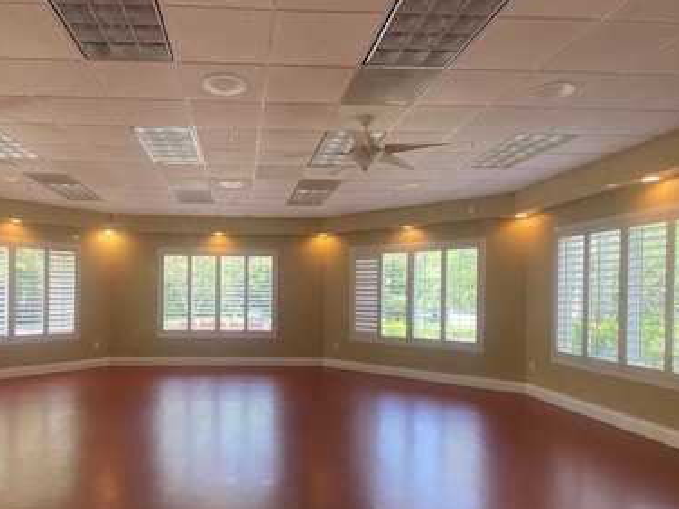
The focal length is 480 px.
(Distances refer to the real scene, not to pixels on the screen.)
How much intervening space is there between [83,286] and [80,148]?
178 inches

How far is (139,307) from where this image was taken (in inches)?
346

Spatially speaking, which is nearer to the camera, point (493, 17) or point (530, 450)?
point (493, 17)

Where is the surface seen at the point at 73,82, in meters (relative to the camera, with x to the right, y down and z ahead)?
(-1.89, -1.22, 3.22)

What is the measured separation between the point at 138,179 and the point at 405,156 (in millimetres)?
3337

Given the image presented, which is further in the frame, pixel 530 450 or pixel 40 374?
pixel 40 374

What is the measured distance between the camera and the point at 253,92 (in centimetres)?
357

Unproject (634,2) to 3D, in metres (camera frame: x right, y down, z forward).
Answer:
(1.42, -1.23, 2.83)

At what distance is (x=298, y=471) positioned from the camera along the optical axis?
379cm

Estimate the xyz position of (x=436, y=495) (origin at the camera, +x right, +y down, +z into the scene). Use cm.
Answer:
(68, 178, 353)

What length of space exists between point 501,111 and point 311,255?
231 inches

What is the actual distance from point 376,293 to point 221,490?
606 centimetres

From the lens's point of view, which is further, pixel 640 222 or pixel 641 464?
pixel 640 222

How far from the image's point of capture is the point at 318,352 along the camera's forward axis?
959 cm

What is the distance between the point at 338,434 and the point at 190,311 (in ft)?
16.7

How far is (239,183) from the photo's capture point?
6.39m

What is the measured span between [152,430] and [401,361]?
16.5 feet

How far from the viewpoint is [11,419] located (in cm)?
471

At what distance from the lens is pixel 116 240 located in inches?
344

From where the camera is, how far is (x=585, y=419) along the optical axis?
617 cm

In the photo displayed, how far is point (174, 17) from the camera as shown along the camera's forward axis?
8.45 ft

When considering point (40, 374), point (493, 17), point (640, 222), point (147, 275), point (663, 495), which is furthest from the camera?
point (147, 275)

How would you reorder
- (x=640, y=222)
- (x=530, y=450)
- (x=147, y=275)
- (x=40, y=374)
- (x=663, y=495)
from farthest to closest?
(x=147, y=275), (x=40, y=374), (x=640, y=222), (x=530, y=450), (x=663, y=495)
